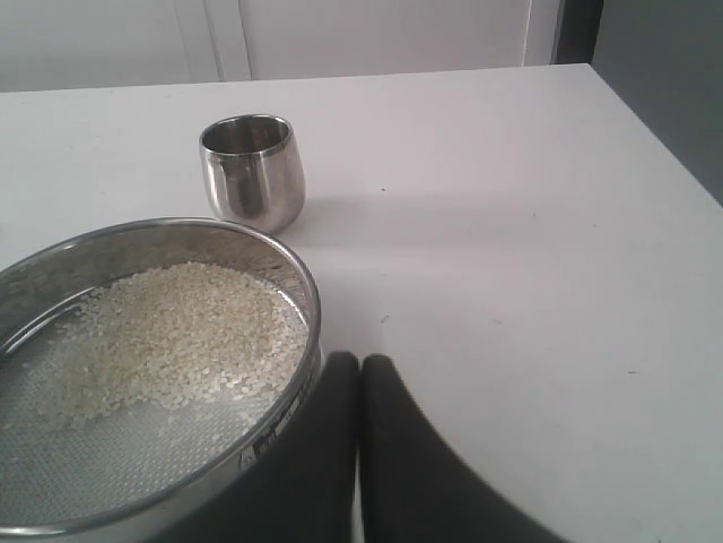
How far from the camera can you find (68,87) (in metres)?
1.183

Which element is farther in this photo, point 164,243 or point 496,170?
point 496,170

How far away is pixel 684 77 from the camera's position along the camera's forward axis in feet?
2.176

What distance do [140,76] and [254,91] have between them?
0.596 m

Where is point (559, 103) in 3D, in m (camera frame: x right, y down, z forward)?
(0.215, -0.155, 0.605)

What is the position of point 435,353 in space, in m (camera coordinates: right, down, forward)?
(0.045, 0.063, 0.332)

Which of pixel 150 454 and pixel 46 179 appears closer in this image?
pixel 150 454

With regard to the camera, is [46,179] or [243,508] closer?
[243,508]

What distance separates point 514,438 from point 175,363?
19.5 cm

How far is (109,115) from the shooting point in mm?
653

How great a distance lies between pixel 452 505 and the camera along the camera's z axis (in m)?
0.067

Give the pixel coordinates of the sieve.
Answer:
[303, 339]

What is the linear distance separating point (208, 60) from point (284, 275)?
93.1 cm

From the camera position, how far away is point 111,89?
0.720 meters

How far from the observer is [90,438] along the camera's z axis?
0.300 m

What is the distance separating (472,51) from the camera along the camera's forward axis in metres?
1.105

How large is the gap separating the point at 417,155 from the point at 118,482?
14.50 inches

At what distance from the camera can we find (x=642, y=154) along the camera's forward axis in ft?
1.659
